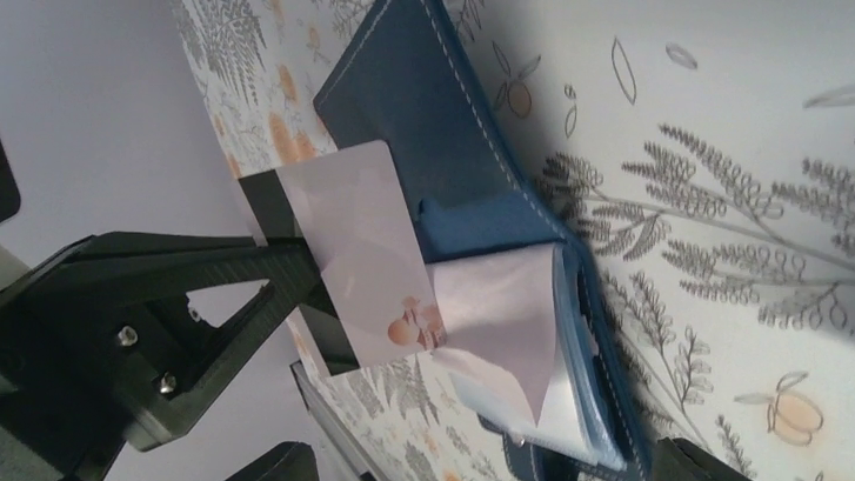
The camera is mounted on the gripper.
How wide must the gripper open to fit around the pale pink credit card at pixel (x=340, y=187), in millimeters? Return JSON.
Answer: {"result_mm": 36}
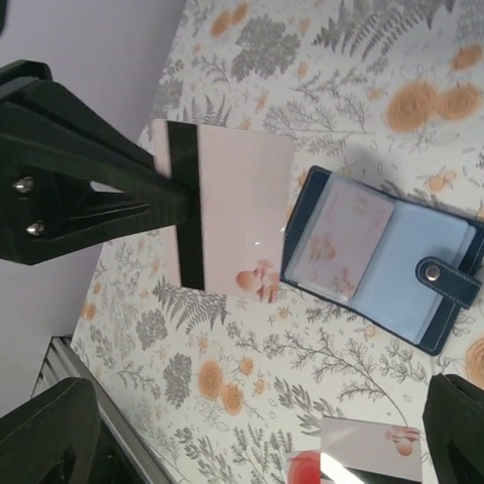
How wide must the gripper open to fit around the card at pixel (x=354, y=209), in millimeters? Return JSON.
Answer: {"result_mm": 58}
